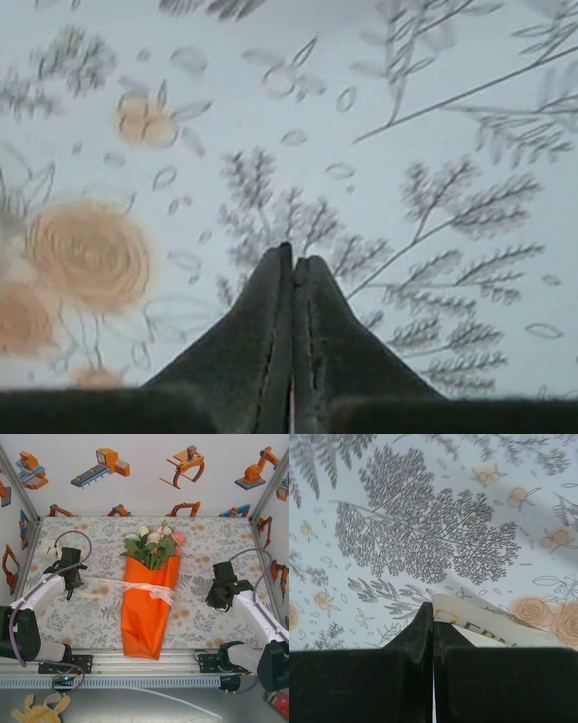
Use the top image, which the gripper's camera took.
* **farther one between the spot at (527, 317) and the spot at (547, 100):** the spot at (527, 317)
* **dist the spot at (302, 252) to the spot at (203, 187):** 0.03 metres
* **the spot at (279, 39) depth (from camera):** 0.19 metres
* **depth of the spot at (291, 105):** 0.20 metres
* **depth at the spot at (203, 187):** 0.22 metres
